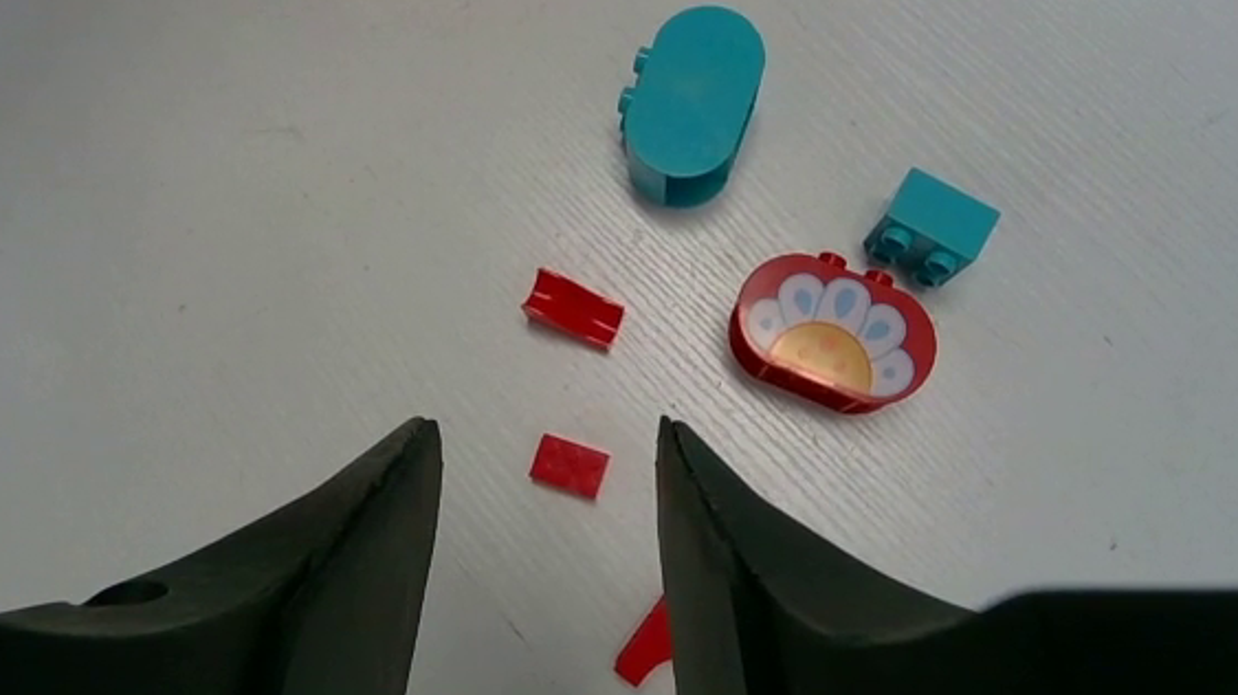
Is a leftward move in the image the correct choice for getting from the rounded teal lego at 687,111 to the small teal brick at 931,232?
No.

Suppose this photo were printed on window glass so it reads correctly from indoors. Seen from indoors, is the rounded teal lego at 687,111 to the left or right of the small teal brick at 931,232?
Left.

